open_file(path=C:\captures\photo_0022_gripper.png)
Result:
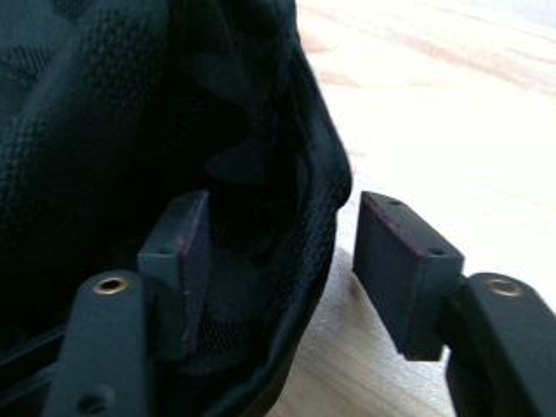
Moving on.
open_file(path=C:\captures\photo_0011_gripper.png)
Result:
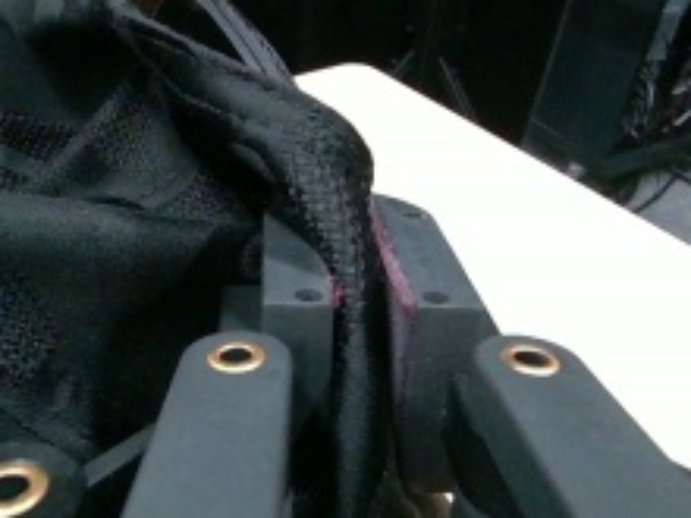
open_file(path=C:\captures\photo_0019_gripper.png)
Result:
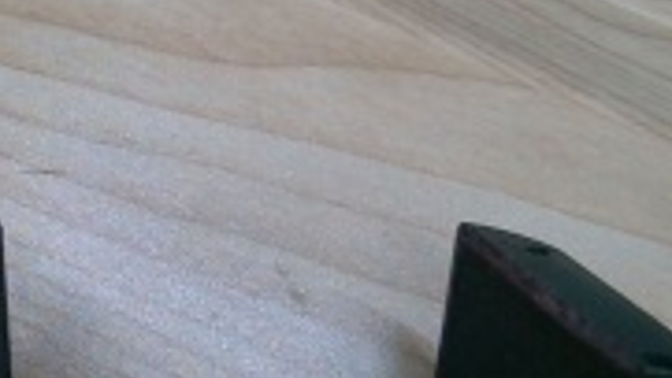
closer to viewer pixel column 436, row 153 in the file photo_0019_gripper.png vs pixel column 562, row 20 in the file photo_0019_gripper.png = pixel column 436, row 153 in the file photo_0019_gripper.png
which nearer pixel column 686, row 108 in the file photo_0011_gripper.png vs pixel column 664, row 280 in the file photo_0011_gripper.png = pixel column 664, row 280 in the file photo_0011_gripper.png
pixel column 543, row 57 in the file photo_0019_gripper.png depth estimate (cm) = 14.7
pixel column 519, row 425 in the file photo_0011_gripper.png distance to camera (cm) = 6.3
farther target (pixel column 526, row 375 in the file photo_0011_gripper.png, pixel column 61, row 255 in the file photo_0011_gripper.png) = pixel column 61, row 255 in the file photo_0011_gripper.png
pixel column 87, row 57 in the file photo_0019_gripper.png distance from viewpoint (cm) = 13.0
